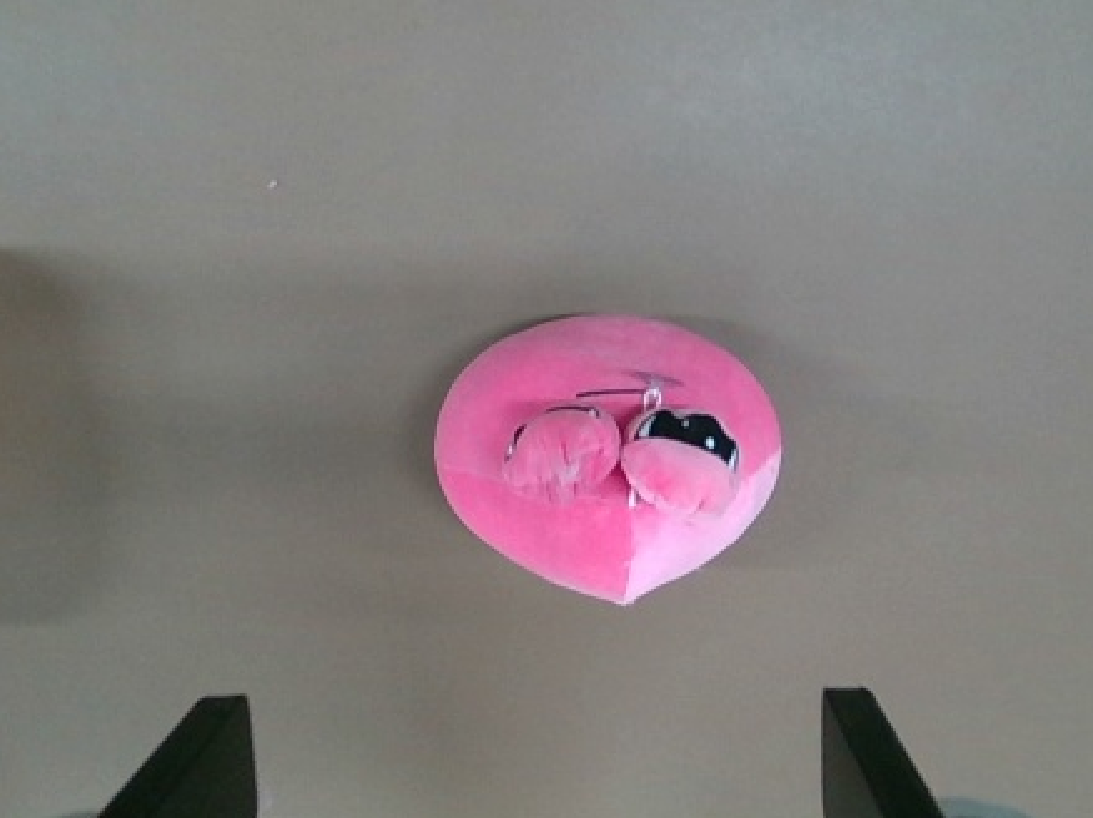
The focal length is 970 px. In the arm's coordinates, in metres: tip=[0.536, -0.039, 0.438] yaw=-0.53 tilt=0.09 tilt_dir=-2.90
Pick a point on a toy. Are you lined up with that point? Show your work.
Toy: pixel (612, 455)
Where the gripper would land: (619, 354)
Offset right in the image ~ 0.000 m
Offset up in the image ~ -0.035 m
Image right, in the arm's axes = (cos(yaw), sin(yaw)) = (cos(-0.53), sin(-0.53)) = (0.863, -0.506)
Image up, in the arm's axes = (-sin(yaw), cos(yaw)) = (0.506, 0.863)
Move = offset right * image right + offset up * image up = 0.000 * (0.863, -0.506) + (-0.035) * (0.506, 0.863) = (-0.018, -0.030) m
Goal = tip + move = (0.536, -0.039) + (-0.018, -0.030) = (0.518, -0.069) m
Length of the move = sqrt((-0.018)**2 + (-0.030)**2) = 0.035 m
Lined up (within 0.02 m)? 0.035 >= 0.02, so no
